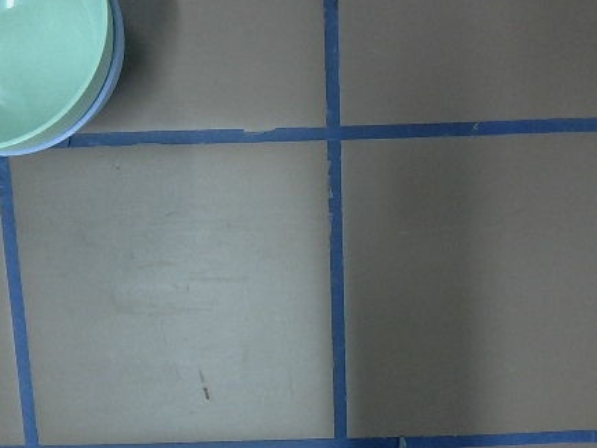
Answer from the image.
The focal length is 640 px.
Please report the distance between the lens and the spot at pixel [14, 292].
(A) 0.958 m (B) 0.484 m (C) 0.245 m
(B)

How far away from the viewer does the spot at pixel [13, 173] sit?
(A) 0.801 m (B) 1.370 m (C) 0.468 m
(C)

In this picture, how far from the camera is the spot at pixel [394, 142]?
(A) 0.980 m (B) 2.109 m (C) 0.455 m (D) 4.538 m
(C)

Could you estimate how far the spot at pixel [588, 81] is from the camera?
(A) 2.044 m (B) 0.443 m (C) 0.952 m (D) 0.206 m
(B)

What distance is the spot at pixel [158, 314] from the camera at?
(A) 0.484 m (B) 0.339 m
(A)

Is the spot at pixel [234, 220] at less than 0.3 m from the camera?
(A) Yes (B) No
(B)

Need depth of the spot at pixel [436, 422] from the camera.
(A) 1.032 m (B) 0.715 m (C) 0.495 m
(C)

